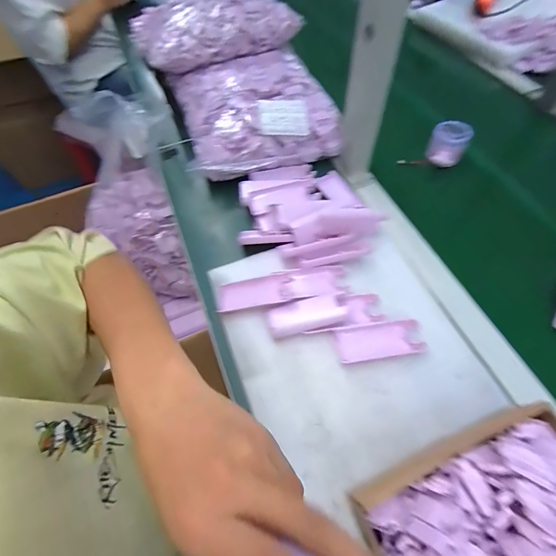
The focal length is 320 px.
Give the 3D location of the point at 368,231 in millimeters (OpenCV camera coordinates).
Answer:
(128, -65, 451)

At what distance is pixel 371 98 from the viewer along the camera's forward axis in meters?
0.456

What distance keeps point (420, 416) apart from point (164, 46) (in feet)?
2.235

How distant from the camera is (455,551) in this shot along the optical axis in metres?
0.222

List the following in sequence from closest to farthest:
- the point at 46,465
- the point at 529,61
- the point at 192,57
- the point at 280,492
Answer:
1. the point at 280,492
2. the point at 46,465
3. the point at 192,57
4. the point at 529,61

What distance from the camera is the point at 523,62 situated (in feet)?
2.230

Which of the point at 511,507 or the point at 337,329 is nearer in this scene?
the point at 511,507

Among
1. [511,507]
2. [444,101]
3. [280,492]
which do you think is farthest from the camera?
[444,101]

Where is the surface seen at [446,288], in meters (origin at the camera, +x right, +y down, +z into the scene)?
(0.243, 0.016, 0.463)

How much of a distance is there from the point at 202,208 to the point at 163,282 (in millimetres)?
164

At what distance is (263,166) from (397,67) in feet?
2.042

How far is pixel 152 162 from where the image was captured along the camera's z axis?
2.314 feet

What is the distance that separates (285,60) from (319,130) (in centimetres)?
18.2

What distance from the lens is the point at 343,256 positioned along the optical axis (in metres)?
0.437

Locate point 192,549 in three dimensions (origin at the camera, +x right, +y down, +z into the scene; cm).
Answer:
(-3.8, 12.0, 14.1)

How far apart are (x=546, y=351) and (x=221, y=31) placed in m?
0.935

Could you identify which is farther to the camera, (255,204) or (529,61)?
(529,61)

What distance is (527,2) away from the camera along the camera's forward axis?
0.723 metres

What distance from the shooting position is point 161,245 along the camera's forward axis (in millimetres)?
577

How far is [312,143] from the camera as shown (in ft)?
1.795

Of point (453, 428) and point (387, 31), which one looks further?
point (387, 31)

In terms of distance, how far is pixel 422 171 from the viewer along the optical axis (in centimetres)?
57.5

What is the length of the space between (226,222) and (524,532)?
52.2 cm
